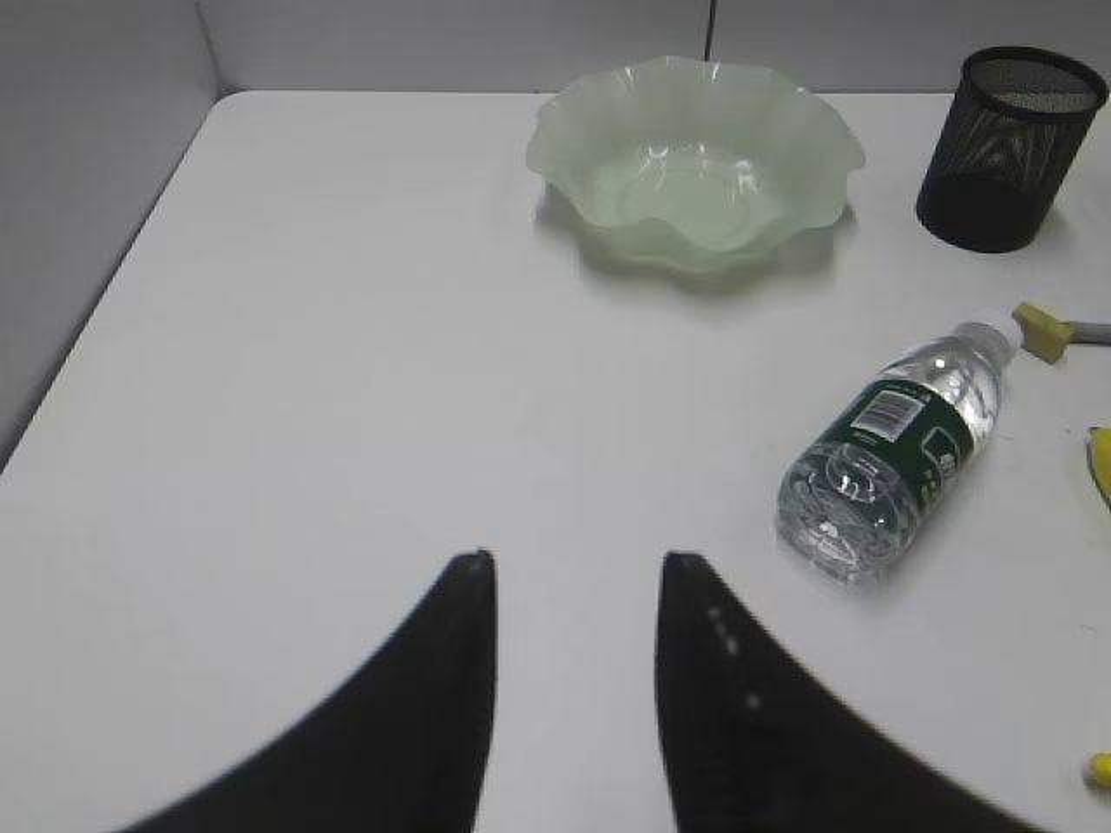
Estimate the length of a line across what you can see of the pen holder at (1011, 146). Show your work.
Real size ≈ 7.7 cm
Edge pixels: (946, 117), (1063, 178)
Apparent size = √((1063 - 946)² + (178 - 117)²) = 132 px
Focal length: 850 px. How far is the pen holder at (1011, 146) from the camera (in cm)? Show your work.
Depth = focal length · real size / apparent size = 850 · 7.7 / 132 = 49.6 cm
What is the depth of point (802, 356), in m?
0.493
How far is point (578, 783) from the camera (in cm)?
33.5
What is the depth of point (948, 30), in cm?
66.5
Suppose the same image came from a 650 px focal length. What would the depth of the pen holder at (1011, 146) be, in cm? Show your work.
Depth = focal length · real size / apparent size = 650 · 7.7 / 132 = 37.9 cm
